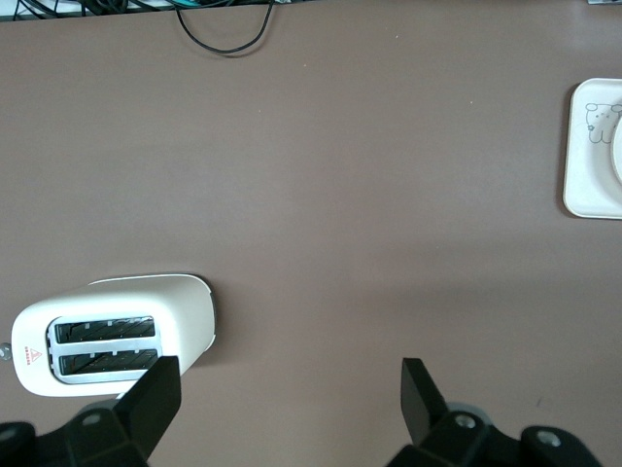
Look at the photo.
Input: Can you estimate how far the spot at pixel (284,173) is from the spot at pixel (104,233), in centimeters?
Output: It's about 31.7 cm.
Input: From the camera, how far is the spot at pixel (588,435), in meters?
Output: It's about 0.626 m away.
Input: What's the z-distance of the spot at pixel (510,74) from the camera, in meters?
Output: Somewhere near 0.606 m.
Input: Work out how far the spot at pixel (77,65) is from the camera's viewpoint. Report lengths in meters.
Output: 0.615 m, roughly.
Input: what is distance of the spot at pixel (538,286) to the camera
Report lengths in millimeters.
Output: 618 mm or so.
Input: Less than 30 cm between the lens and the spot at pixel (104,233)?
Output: No.
